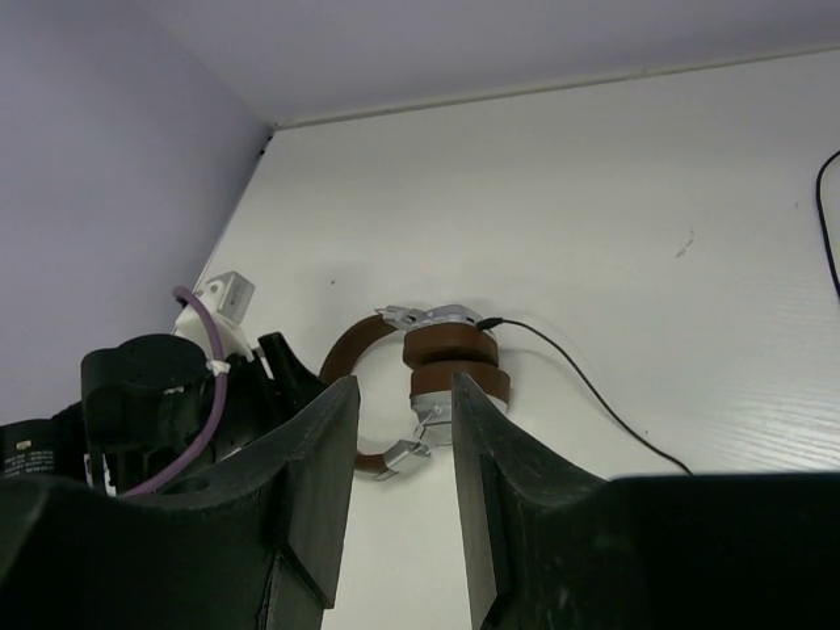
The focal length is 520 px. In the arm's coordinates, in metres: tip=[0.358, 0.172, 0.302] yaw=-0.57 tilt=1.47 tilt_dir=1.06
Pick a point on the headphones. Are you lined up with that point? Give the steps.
Headphones: at (453, 361)
Where the gripper would land if lowered vertically: (624, 536)
Gap right in the image ≈ -0.088 m
Gap up in the image ≈ 0.128 m
Image right, in the arm's axes = (cos(yaw), sin(yaw)) = (cos(-0.57), sin(-0.57)) = (0.842, -0.540)
Image up, in the arm's axes = (-sin(yaw), cos(yaw)) = (0.540, 0.842)
Move = gap right · image right + gap up · image up = -0.088 · (0.842, -0.540) + 0.128 · (0.540, 0.842) = (-0.005, 0.155) m
Goal = tip + move = (0.358, 0.172) + (-0.005, 0.155) = (0.353, 0.327) m
Distance to move = √((-0.005)² + 0.155²) = 0.155 m
Lined up (within 0.02 m)? 0.155 ≥ 0.02, so no
